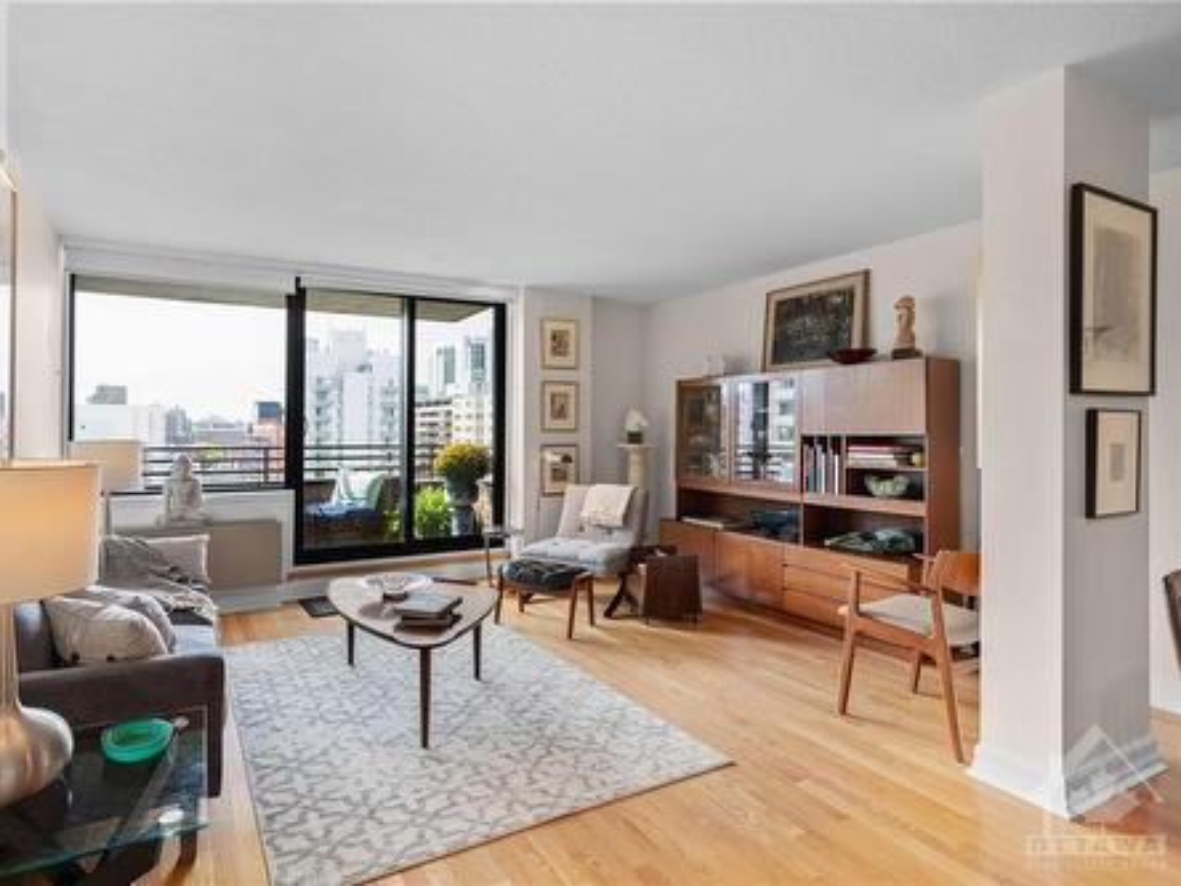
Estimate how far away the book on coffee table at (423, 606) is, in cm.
294.9
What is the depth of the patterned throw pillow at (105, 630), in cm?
200.0
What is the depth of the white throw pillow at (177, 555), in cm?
340.1
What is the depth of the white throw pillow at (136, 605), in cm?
228.3
